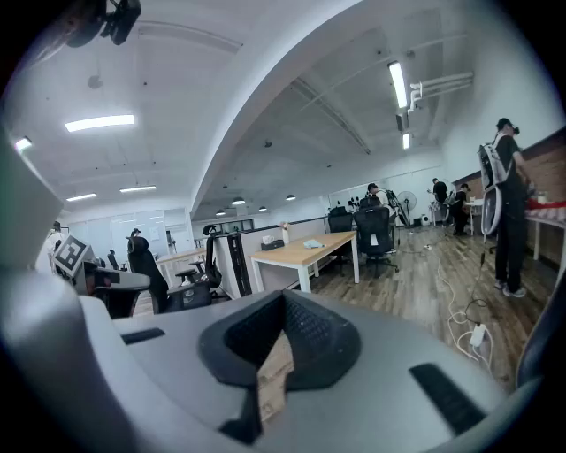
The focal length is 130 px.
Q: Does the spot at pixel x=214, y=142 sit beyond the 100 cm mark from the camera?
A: yes
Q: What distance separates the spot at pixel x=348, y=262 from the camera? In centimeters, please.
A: 227.5
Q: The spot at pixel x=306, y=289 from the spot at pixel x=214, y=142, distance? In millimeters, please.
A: 2211
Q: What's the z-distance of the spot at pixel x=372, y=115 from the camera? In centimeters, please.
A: 248.1
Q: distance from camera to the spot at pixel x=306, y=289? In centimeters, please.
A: 91.0
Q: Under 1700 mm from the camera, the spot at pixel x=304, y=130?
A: no
